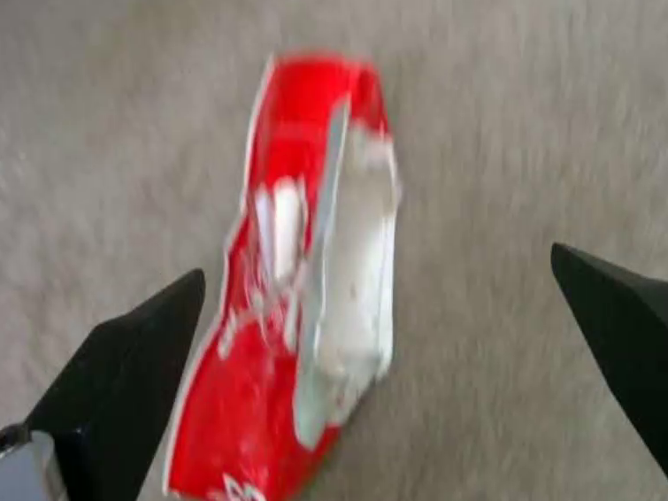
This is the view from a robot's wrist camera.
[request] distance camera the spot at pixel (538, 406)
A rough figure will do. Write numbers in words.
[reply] twenty centimetres
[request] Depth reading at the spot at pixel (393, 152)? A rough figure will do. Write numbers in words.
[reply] twenty-three centimetres
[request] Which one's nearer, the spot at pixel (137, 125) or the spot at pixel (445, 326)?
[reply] the spot at pixel (445, 326)
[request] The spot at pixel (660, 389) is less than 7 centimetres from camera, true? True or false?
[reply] false
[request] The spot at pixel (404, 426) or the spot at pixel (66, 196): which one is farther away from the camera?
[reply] the spot at pixel (66, 196)
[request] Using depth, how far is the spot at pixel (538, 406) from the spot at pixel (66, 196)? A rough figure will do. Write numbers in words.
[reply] twenty-six centimetres
